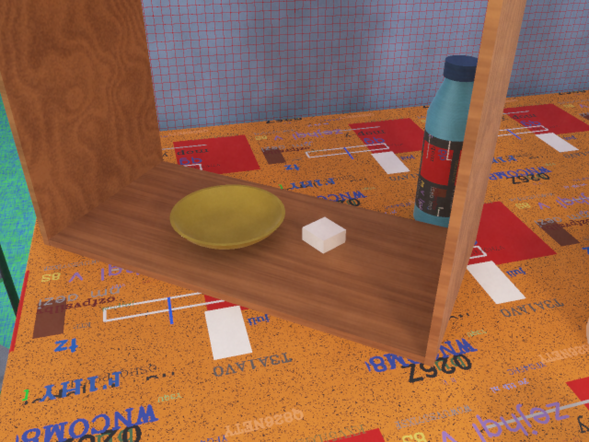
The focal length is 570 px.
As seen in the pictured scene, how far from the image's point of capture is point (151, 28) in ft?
2.178

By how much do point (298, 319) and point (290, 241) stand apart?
9.7 centimetres

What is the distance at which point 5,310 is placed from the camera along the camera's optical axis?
5.620ft

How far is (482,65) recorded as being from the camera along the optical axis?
275 mm

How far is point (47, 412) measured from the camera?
1.176 feet

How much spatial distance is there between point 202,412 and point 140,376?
0.177 ft

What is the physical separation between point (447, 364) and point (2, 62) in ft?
1.259

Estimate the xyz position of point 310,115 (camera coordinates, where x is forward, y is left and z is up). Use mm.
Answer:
(774, -22, 143)

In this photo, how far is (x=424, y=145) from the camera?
502 millimetres

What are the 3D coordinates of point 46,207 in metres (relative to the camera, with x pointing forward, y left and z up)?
(0.493, 0.210, 0.011)

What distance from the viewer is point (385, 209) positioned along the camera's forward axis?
0.559m

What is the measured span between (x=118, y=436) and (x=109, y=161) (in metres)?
0.287

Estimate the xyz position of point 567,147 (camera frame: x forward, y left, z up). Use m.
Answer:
(0.678, -0.329, 0.088)

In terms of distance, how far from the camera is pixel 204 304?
1.452ft

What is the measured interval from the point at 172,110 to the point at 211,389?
0.439m

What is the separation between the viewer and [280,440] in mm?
340

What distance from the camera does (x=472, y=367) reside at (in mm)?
387
